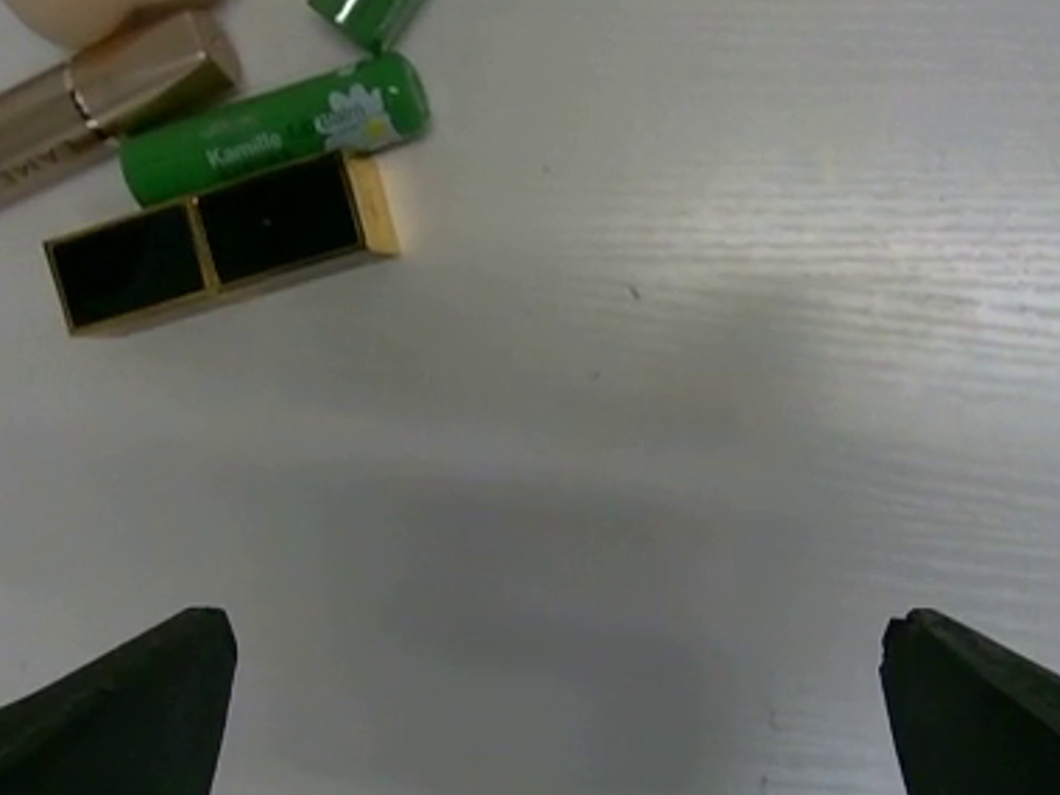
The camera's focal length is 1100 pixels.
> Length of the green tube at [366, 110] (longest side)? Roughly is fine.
3 inches
